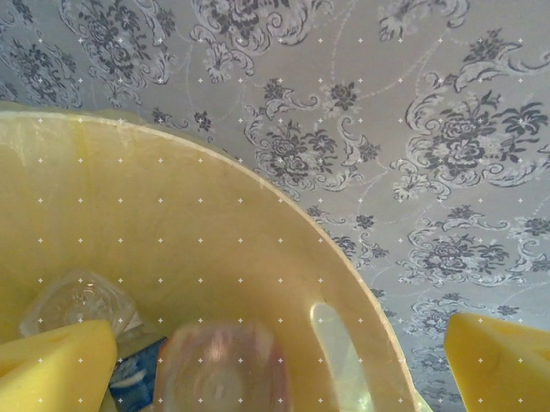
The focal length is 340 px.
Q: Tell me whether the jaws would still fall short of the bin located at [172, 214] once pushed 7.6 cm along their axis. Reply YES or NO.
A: YES
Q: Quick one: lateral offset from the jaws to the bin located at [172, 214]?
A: 6.2 cm to the left to line up with the bin located at [172, 214].
